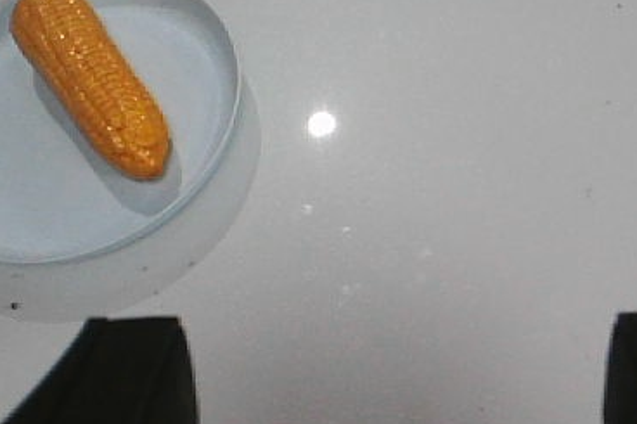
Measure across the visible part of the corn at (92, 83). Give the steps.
Real size ≈ 3.9 cm
Edge pixels: (64, 105), (125, 60)
Size in the image = √((125 - 64)² + (105 - 60)²) = 76 px
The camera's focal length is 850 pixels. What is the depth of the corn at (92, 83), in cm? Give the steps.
Depth = focal length × real size / size in the image = 850 × 3.9 / 76 = 43.6 cm
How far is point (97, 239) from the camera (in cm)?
43.4
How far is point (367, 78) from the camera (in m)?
0.47
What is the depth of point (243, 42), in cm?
49.1
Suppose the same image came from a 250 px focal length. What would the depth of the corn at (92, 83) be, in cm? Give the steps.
Depth = focal length × real size / size in the image = 250 × 3.9 / 76 = 12.8 cm
